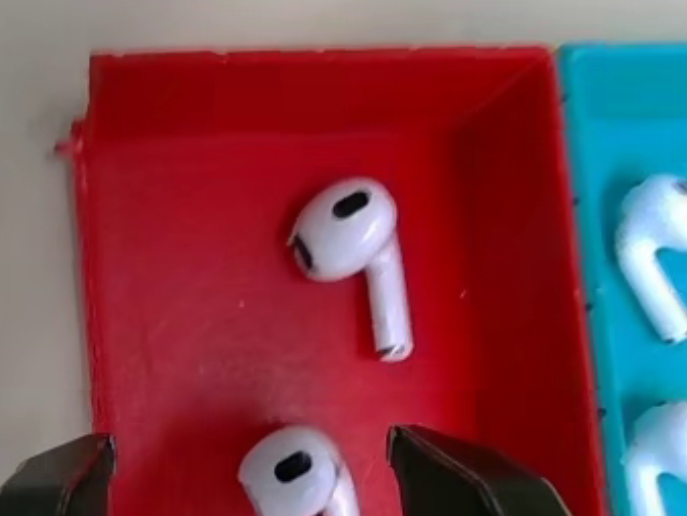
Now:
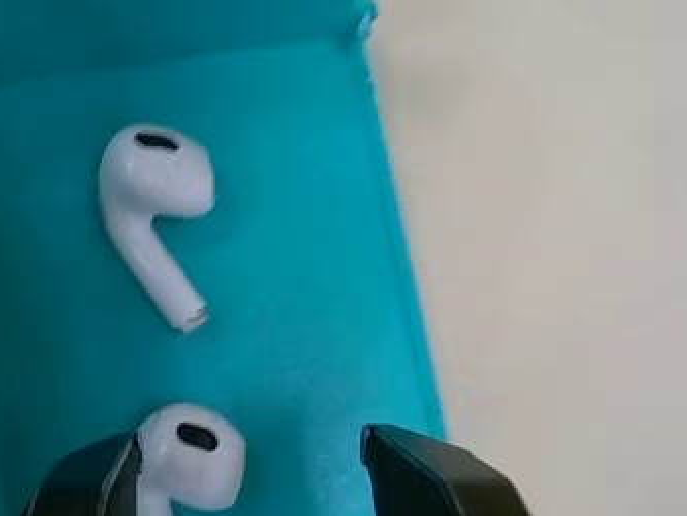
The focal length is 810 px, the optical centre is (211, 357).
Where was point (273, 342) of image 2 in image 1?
out of view
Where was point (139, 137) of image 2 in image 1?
[674, 184]
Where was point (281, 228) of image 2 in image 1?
out of view
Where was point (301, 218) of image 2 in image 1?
out of view
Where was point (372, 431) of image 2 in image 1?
on the gripper
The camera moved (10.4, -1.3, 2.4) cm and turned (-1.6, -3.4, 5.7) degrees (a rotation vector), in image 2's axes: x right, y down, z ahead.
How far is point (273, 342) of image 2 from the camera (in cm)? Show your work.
Same point in image 1: out of view, so can't triangulate
Depth by eye ≈ 13.5 cm
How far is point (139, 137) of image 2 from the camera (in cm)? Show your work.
Same point in image 1: (674, 184)
Lens distortion: small
Corrected for the turn = (674, 184) rotated by (1.6, 3.4, -5.7) degrees = (722, 104)
Disparity in x = 722 − 139 = 583 px
Pixels from centre = 722 − 211 = 511 px
Depth = (focal length × move right − pixels from centre × move ahead) ÷ disparity = (810 × 10.4 − 511 × 2.4) ÷ 583 = (8424 − 1226.4) ÷ 583 = 7197.6 ÷ 583 = 12.3 cm
